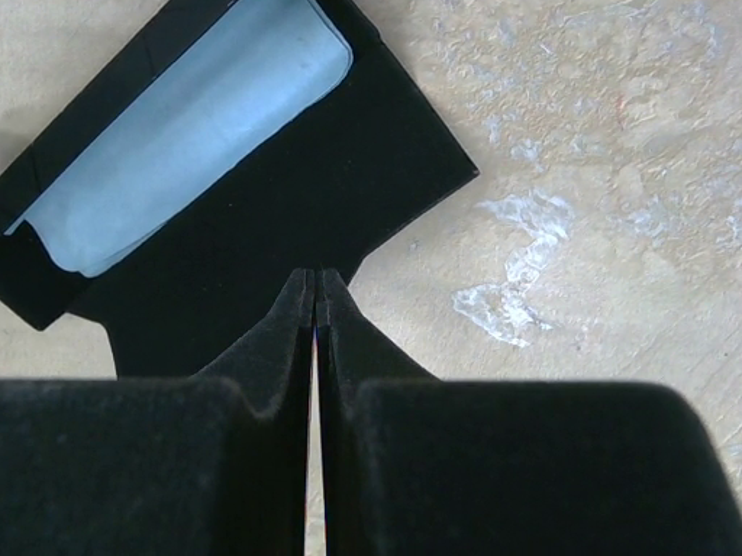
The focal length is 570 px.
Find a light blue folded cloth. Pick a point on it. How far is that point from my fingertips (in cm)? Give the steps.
Where the fingertips would meet: at (315, 281), depth ~ 15.0 cm
Light blue folded cloth: at (187, 119), depth ~ 20.5 cm
Ahead = object depth - fingertip depth = 20.5 - 15.0 = 5.5 cm
Right of the fingertips ~ -4.6 cm
Down from the fingertips ~ -5.2 cm
Distance = sqrt(ahead**2 + right**2 + down**2) = sqrt(5.5**2 + (-4.6)**2 + (-5.2)**2) = 8.9 cm
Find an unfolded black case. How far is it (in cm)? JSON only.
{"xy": [283, 206], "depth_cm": 21.3}
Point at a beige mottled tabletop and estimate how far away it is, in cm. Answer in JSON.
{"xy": [615, 83], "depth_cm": 18.7}
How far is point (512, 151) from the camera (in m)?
0.197
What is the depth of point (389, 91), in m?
0.196
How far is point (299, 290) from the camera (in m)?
0.126
